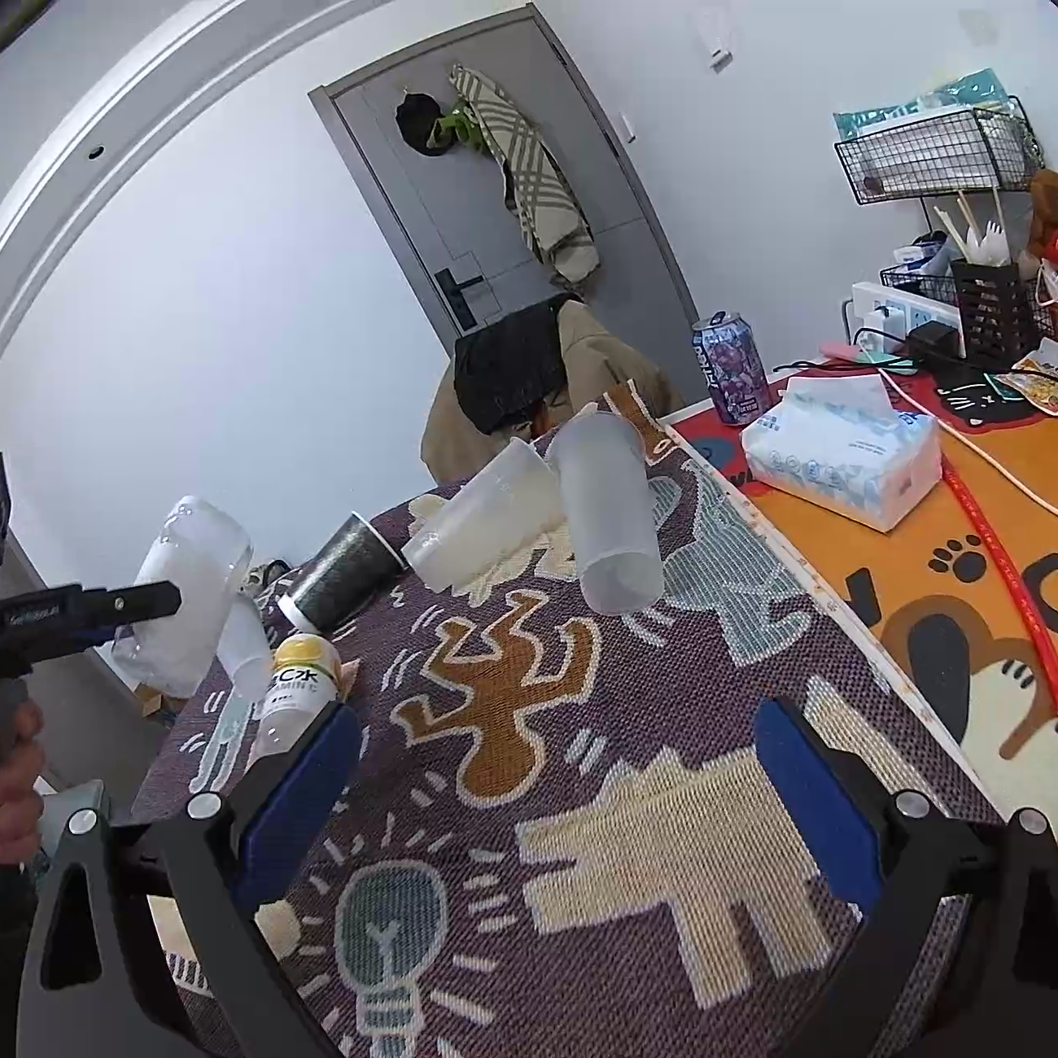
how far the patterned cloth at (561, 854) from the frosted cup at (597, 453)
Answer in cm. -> 30.0 cm
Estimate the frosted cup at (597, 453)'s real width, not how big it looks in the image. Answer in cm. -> 6.3 cm
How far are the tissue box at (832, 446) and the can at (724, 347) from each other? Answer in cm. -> 19.9 cm
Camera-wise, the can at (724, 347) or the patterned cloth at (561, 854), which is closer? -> the patterned cloth
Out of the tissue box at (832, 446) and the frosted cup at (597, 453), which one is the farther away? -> the frosted cup
